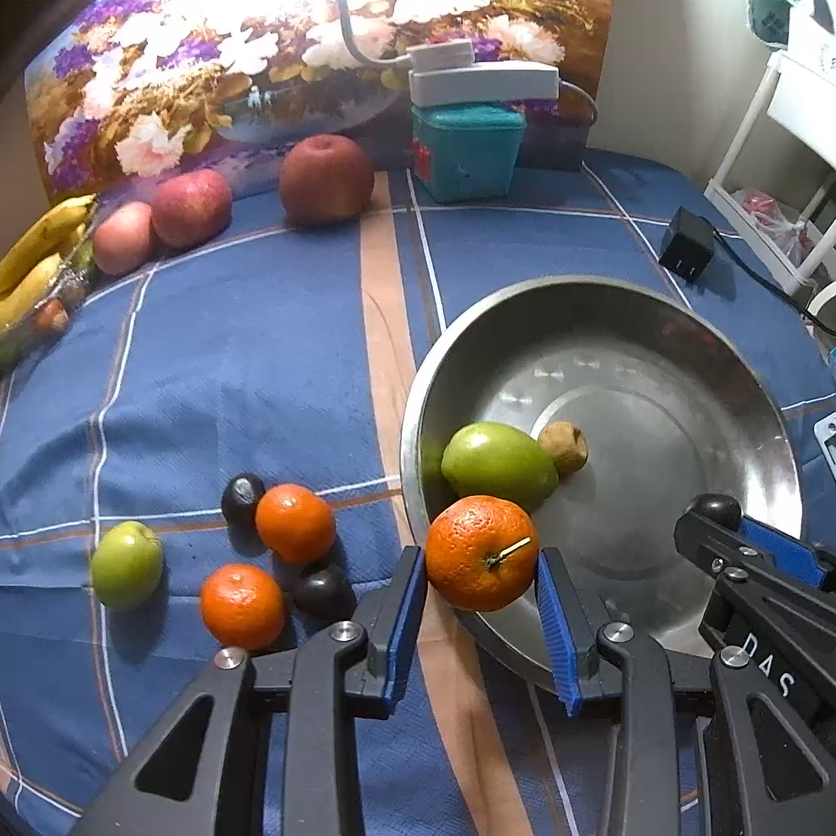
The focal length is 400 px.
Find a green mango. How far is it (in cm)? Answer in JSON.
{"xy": [492, 460], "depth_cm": 16.6}
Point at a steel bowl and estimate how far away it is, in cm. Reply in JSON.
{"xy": [674, 416], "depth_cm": 22.6}
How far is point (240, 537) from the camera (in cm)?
16.9
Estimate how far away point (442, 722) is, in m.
0.148
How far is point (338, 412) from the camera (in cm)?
19.6
